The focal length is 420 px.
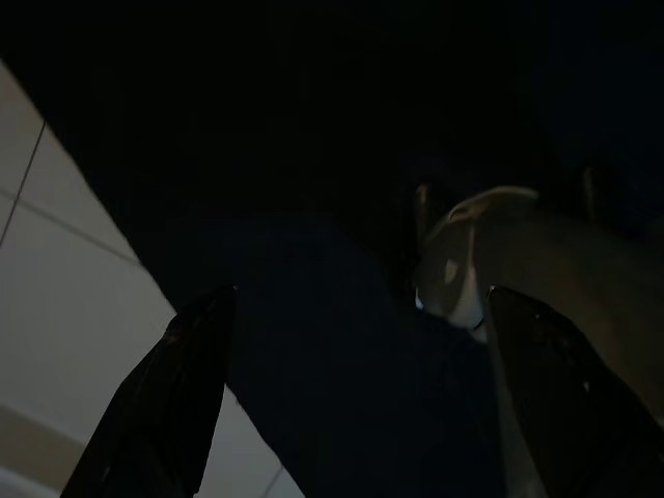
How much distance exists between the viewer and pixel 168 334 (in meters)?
0.085

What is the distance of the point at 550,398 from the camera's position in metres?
0.084

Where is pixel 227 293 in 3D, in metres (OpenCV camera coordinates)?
(-0.026, 0.011, 0.102)

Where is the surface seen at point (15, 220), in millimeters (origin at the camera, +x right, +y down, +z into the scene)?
(-602, -51, 793)

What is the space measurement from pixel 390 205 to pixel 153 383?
615 mm

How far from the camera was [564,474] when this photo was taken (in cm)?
7.9

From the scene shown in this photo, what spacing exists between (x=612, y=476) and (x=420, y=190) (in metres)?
0.609

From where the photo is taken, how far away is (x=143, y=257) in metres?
0.709

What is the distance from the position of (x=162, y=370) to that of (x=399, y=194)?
614 mm

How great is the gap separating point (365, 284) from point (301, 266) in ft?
0.366

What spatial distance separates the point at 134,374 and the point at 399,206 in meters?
0.617

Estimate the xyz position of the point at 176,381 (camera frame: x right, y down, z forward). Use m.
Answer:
(-0.028, 0.024, 0.075)

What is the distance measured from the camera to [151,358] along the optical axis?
7.8 cm

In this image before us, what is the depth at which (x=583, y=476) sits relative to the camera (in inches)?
2.95

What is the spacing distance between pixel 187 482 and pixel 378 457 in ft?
2.765

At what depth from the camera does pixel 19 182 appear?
2.555 ft

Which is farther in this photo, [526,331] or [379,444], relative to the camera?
[379,444]

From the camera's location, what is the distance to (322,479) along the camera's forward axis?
0.835m

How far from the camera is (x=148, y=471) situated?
6.9 cm

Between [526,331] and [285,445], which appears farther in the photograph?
[285,445]
